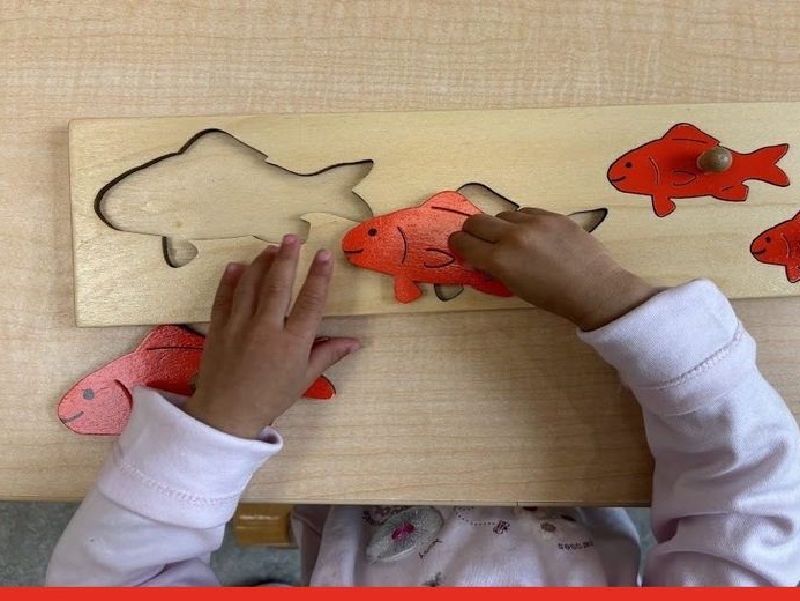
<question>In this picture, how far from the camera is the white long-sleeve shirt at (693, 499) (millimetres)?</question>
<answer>Maybe 433 millimetres.</answer>
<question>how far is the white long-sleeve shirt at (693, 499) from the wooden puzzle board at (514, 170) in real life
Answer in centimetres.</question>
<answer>approx 18.4 centimetres</answer>
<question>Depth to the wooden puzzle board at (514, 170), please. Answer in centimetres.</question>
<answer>46.3 centimetres.</answer>
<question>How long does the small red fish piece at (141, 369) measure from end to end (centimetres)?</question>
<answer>It's about 13.5 centimetres long.</answer>
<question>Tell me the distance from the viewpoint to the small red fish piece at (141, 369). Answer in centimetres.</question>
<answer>45.3 centimetres.</answer>
